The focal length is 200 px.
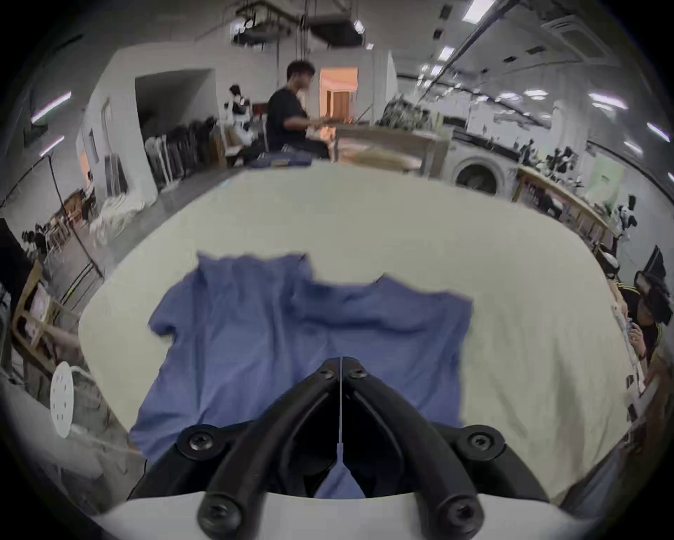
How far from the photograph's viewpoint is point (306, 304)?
0.861 feet

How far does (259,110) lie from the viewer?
3.735 metres

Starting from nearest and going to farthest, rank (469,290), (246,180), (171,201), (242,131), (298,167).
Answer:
(469,290) → (246,180) → (298,167) → (171,201) → (242,131)

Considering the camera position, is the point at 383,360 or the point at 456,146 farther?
the point at 456,146

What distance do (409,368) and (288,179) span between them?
2.233 ft

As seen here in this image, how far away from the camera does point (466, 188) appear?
0.768 metres

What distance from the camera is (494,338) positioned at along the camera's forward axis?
0.831 ft

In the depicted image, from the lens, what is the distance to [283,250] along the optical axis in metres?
0.377

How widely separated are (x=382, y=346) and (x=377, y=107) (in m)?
6.488

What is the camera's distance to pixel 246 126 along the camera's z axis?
2713mm

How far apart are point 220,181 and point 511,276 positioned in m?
3.350

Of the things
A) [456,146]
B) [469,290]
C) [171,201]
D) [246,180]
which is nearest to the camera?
[469,290]

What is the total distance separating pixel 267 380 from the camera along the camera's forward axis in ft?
0.660

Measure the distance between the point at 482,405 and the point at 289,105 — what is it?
1780 millimetres

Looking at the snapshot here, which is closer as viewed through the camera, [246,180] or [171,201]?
[246,180]

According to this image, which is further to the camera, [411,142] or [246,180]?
[411,142]

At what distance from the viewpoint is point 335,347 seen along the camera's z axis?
243 millimetres

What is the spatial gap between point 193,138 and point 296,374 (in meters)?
4.955

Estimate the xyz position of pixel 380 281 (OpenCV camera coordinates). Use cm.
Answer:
(7.0, 1.8, 32.0)

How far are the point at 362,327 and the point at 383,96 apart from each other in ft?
21.354

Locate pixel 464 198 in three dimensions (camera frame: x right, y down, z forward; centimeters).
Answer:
(50.9, -28.8, 66.5)

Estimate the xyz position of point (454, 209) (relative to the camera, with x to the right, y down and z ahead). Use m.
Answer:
(0.392, -0.204, 0.576)

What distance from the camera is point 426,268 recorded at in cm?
36.2
